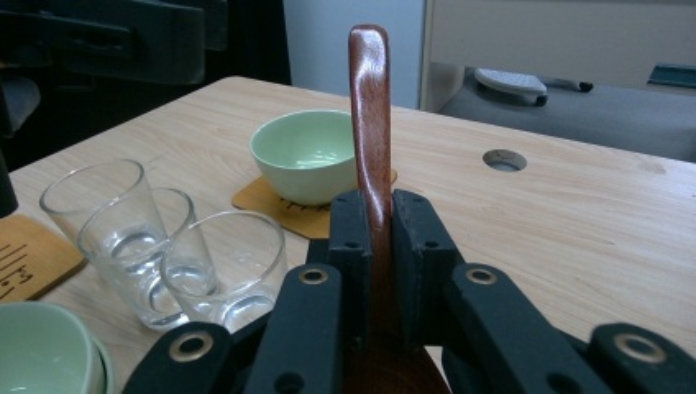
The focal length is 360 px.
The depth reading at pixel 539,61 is 1.3m.
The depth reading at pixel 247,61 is 1.6m.
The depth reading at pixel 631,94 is 1.9m.
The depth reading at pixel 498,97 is 2.0m.
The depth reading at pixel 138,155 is 0.5m.
